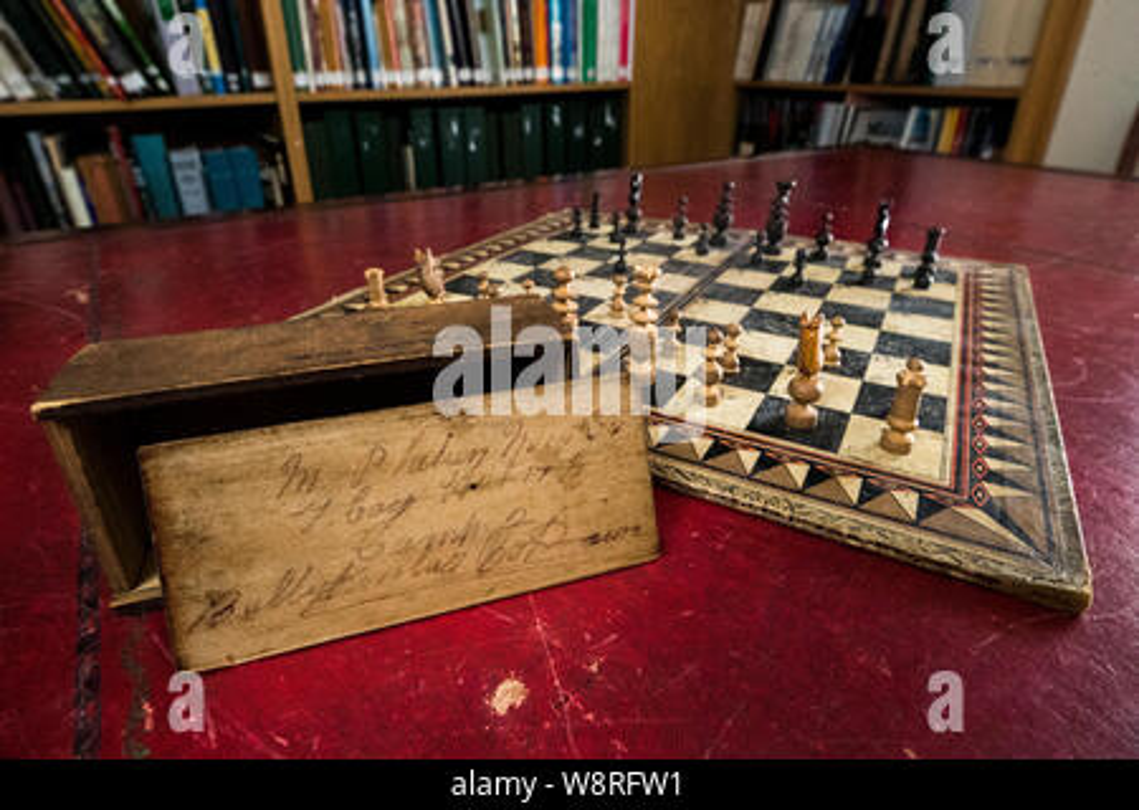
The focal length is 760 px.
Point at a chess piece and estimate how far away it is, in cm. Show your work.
Position in the image: (806, 378)
Opposite edges: (801, 429), (816, 315)
Size in pixels = √((816 - 801)² + (429 - 315)²) = 115 px
Physical size ≈ 7.6 cm
Depth = focal length · physical size / size in pixels = 760 · 7.6 / 115 = 50.2 cm
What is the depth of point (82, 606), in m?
0.386
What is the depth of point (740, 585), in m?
0.392
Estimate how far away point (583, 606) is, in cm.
37.8
